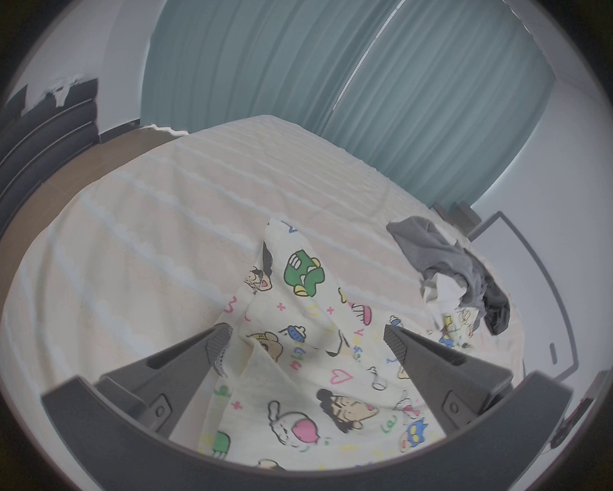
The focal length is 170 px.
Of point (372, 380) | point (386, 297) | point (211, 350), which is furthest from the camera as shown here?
point (386, 297)

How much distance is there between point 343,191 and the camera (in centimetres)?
43.4

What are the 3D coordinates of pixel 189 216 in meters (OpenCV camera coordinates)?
(-0.151, -0.036, 0.187)

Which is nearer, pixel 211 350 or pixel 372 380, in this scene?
pixel 211 350

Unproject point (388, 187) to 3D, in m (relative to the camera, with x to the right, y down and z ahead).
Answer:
(0.411, -0.283, 0.745)

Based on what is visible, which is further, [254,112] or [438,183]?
[438,183]

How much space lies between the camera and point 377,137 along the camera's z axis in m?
1.005

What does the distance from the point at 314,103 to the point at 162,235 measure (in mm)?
1203

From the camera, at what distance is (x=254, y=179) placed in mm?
302

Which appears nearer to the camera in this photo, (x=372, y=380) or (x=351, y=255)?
(x=372, y=380)

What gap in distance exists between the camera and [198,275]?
0.149m

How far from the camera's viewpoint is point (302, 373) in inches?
5.12

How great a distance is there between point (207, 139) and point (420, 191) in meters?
1.584

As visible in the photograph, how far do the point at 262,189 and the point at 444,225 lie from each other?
120.3 cm

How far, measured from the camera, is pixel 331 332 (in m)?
0.161

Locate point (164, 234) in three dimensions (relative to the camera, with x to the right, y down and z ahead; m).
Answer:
(-0.164, -0.012, 0.156)

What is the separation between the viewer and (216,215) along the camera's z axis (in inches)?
8.19

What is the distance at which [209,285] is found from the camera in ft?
0.487

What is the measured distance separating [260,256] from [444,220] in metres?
1.698

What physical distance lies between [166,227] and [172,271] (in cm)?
6.3

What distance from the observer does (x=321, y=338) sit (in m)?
0.157

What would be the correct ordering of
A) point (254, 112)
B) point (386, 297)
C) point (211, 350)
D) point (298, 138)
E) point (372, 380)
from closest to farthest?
point (211, 350), point (372, 380), point (386, 297), point (298, 138), point (254, 112)

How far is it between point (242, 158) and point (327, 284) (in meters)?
0.338
